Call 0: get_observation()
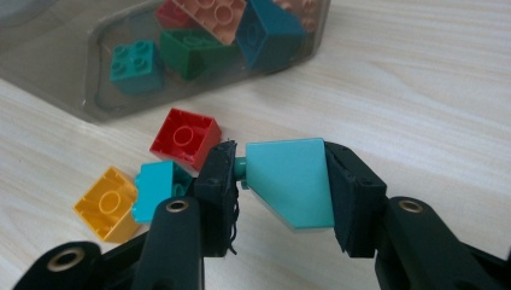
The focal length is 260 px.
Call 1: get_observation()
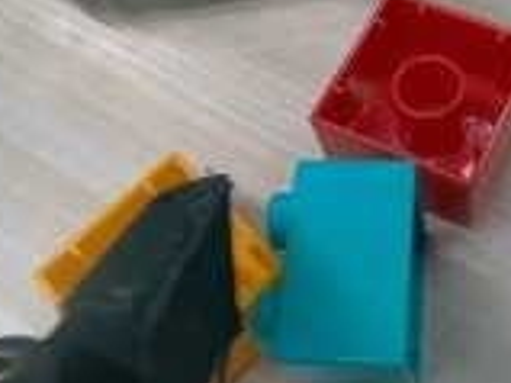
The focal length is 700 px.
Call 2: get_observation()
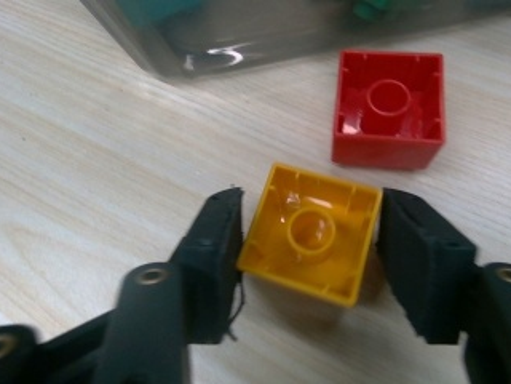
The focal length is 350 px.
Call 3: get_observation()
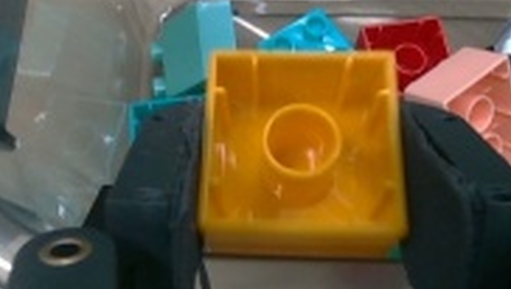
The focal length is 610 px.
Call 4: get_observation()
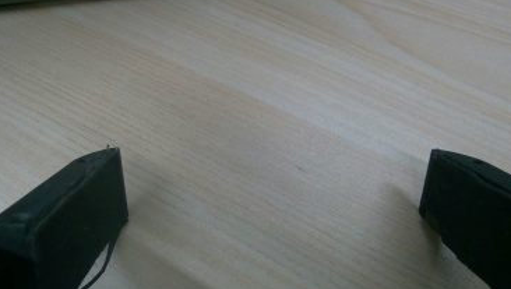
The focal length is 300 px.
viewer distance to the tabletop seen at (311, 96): 4.6 in
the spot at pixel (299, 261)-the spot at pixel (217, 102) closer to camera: The spot at pixel (299, 261)
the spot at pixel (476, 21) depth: 5.4 in
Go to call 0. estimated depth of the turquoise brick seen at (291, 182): 3.7 in
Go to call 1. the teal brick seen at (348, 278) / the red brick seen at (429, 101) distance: 1.8 in
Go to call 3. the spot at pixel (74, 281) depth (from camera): 2.5 in
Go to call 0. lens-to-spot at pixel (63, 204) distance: 7.0 in
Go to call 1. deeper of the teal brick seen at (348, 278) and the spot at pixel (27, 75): The spot at pixel (27, 75)
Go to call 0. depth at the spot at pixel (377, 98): 6.9 in
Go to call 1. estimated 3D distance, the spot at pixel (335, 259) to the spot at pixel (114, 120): 3.1 in
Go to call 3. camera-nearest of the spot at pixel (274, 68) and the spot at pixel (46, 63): The spot at pixel (274, 68)
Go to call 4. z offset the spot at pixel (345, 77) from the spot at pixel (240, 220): 1.0 in
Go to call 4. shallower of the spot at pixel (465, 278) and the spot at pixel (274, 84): The spot at pixel (465, 278)
